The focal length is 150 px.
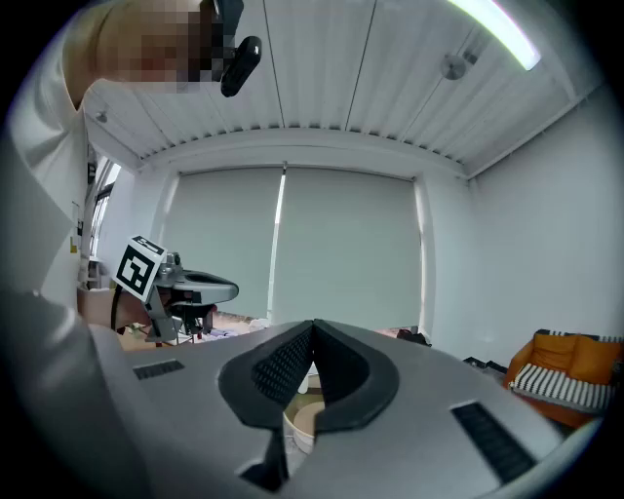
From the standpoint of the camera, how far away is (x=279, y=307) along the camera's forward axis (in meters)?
1.545

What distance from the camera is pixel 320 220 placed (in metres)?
1.703

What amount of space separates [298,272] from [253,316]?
73.3 centimetres

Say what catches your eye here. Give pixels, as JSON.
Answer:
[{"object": "table", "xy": [300, 422]}]

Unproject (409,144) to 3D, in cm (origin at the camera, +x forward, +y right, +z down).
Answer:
(156.1, 131.8, -140.4)

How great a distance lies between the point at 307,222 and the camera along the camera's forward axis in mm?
1699

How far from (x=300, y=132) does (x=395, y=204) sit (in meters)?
1.527

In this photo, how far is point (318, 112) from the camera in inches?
52.91

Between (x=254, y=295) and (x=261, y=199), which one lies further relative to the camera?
(x=261, y=199)

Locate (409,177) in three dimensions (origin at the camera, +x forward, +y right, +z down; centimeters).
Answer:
(182.0, 143.1, -101.9)

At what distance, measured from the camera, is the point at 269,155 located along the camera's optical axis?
1.719 metres

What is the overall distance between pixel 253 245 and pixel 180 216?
52.40 inches

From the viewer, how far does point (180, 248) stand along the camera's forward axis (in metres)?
1.644

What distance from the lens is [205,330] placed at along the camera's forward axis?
1.450 meters

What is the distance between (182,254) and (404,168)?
328.8 cm

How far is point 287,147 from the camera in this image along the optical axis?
1622mm

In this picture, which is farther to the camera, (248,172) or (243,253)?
(248,172)

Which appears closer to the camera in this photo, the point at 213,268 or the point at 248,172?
the point at 213,268
